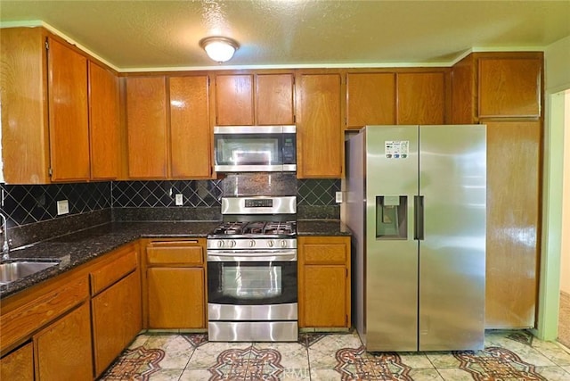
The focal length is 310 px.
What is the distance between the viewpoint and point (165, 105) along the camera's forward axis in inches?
111

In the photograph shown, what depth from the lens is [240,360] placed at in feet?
7.50

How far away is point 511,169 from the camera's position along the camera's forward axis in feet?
8.11

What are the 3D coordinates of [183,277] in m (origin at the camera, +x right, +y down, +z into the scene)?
(-0.84, 0.72, 2.58)

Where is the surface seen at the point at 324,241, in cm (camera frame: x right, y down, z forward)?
(33, 42, 257)

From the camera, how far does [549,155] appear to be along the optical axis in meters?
2.43

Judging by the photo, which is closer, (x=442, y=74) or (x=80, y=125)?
(x=80, y=125)

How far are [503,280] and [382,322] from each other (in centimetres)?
108

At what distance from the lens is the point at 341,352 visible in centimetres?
239

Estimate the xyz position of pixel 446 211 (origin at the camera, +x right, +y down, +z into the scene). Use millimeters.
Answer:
(1171, 155, 2262)

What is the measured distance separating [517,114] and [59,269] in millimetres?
3270

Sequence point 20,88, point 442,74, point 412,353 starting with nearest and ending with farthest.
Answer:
point 20,88
point 412,353
point 442,74

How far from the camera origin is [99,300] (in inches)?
79.6

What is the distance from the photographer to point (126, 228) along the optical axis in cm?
278

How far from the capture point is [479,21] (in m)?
2.04

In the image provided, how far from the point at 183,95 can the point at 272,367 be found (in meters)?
2.35

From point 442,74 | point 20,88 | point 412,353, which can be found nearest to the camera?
point 20,88

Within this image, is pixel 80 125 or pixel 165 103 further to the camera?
pixel 165 103

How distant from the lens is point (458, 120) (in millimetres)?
2648

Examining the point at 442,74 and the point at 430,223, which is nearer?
the point at 430,223

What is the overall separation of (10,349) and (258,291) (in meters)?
1.54

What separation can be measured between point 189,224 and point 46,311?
149 centimetres

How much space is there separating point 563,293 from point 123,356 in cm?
441
